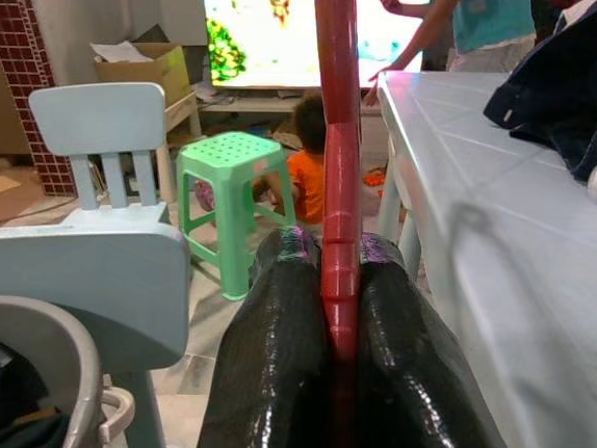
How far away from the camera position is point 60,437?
11.83 inches

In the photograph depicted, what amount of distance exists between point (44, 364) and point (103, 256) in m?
0.136

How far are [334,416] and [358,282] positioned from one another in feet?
0.069

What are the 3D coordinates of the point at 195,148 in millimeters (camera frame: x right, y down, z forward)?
(-320, -233, 1286)

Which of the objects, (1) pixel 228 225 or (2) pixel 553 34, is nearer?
(2) pixel 553 34

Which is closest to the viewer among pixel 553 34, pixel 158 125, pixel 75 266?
pixel 553 34

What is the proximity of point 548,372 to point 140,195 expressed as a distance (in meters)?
1.227

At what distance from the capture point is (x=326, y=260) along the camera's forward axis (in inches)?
2.76

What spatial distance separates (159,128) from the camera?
1.171 m

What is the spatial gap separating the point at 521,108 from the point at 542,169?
0.112 metres

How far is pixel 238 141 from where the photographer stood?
52.17 inches

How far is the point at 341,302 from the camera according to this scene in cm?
6.6

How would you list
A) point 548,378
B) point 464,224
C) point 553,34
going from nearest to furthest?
point 548,378, point 464,224, point 553,34

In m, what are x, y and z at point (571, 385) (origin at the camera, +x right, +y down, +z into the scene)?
(0.099, 0.059, 0.151)

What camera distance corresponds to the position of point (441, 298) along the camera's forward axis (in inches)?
9.48

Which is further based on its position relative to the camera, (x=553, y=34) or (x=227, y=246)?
(x=227, y=246)

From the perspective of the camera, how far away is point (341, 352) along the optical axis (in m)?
0.065

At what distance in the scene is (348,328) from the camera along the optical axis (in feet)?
0.215

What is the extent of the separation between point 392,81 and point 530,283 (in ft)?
1.763

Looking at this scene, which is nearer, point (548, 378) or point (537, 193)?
point (548, 378)

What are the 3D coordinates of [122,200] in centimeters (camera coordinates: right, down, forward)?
(-52.8, -7.1, 124.4)

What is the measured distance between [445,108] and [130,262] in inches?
16.50

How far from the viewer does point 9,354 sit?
0.441 m
